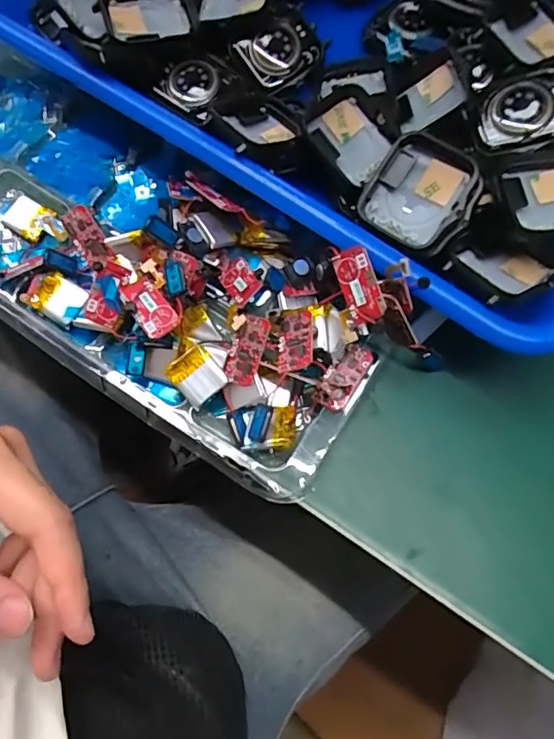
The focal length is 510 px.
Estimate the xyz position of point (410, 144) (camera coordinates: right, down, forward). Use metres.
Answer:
(0.052, -0.089, 0.200)

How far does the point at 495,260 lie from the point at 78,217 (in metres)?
0.178

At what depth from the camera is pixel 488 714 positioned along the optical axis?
539mm

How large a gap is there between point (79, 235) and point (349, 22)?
0.166m

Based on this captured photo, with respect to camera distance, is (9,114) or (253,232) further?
(9,114)

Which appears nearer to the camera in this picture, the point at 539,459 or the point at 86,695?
the point at 539,459

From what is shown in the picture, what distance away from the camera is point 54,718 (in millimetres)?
231

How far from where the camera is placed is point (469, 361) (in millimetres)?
228

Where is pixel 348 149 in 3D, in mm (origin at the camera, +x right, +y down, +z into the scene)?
(30, -94, 213)

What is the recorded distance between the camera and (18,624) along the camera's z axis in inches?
6.91

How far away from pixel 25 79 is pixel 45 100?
1.5cm

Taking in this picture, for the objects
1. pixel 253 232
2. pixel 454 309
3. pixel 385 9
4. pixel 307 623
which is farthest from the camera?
pixel 307 623

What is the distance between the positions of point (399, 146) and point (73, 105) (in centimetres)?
15.5

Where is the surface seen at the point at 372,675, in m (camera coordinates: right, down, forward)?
(0.107, 0.345, 0.598)

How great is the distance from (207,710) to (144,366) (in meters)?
0.191

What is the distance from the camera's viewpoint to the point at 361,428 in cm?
21.9

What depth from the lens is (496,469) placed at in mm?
216

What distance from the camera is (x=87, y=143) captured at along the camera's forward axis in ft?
0.807

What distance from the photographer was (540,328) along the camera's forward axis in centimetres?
19.2

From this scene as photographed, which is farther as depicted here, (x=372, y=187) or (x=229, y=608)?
(x=229, y=608)

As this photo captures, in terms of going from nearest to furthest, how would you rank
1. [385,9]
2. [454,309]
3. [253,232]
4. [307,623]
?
[454,309]
[253,232]
[385,9]
[307,623]

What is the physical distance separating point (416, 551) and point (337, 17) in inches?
9.60

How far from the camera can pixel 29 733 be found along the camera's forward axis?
22.4 cm
